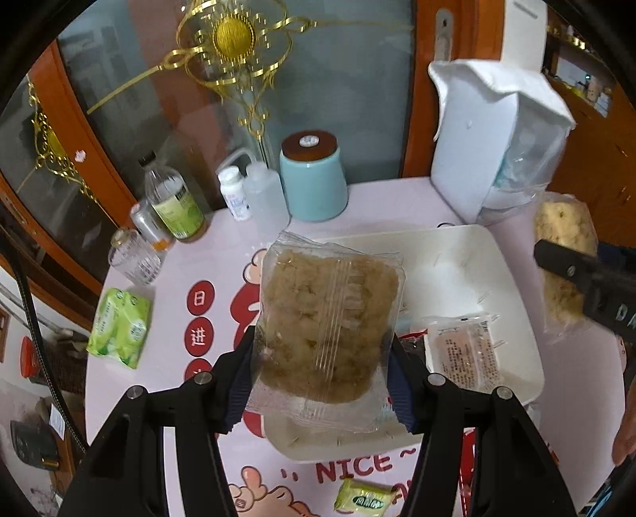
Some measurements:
(1) Say which is nearer to the lens: the spot at <297, 179> or the spot at <448, 367>.
(A) the spot at <448, 367> (B) the spot at <297, 179>
Solution: (A) the spot at <448, 367>
(2) is the camera less than 20 cm away from the spot at <158, 88>
(A) No (B) Yes
Solution: (A) No
(3) depth of the spot at <324, 135>
(A) 35 cm (B) 74 cm (C) 17 cm
Solution: (A) 35 cm
(4) Find out if the spot at <332, 363> is farther than 4.9 cm from the camera
(A) Yes (B) No
Solution: (A) Yes
(5) How far is the spot at <332, 121> from where the picture was taken?
(A) 4 cm (B) 9 cm (C) 19 cm (D) 40 cm
Solution: (D) 40 cm
(6) How far is the spot at <117, 279> from me, looking through this camera?
(A) 76 cm (B) 42 cm
Solution: (B) 42 cm
(7) In the actual world, the spot at <324, 135> is how far from the spot at <332, 363>?
(A) 71 cm (B) 36 cm
Solution: (B) 36 cm
